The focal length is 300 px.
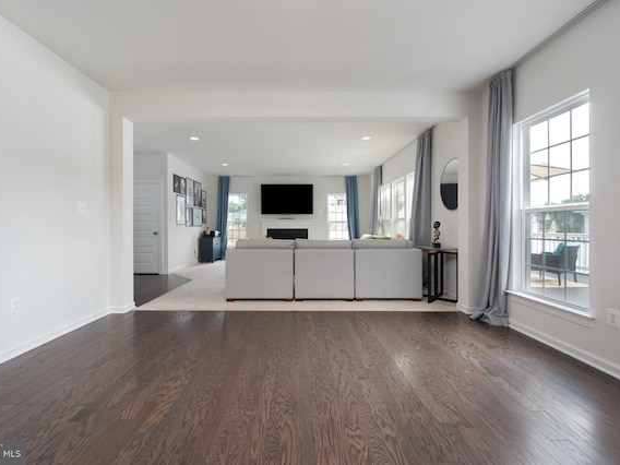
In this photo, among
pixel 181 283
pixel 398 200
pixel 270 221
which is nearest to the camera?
pixel 181 283

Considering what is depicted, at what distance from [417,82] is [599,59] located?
59.1 inches

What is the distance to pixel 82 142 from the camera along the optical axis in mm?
3075

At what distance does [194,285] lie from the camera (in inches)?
202

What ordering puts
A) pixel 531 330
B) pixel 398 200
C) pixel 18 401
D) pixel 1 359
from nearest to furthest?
pixel 18 401, pixel 1 359, pixel 531 330, pixel 398 200

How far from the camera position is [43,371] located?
6.69 ft

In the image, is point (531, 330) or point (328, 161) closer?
point (531, 330)

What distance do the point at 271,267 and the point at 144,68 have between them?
8.68 ft

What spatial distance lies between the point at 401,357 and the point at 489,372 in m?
0.58

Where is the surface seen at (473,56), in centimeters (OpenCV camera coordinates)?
(151, -164, 287)

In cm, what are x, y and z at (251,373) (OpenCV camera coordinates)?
(-40, 96, 203)

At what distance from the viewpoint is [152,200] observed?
650 centimetres

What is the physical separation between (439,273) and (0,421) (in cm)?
469

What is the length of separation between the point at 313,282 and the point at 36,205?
9.92 ft

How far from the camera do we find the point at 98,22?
2.29 metres

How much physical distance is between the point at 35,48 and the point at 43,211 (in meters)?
1.39

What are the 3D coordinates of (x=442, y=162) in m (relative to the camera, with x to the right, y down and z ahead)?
(1.97, -1.05, 4.60)

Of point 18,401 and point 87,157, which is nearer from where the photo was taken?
point 18,401

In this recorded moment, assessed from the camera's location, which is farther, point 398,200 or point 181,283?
point 398,200

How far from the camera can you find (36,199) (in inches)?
98.8

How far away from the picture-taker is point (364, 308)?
12.4ft

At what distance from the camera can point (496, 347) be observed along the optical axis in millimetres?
2601

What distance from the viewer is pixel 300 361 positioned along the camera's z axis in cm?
223
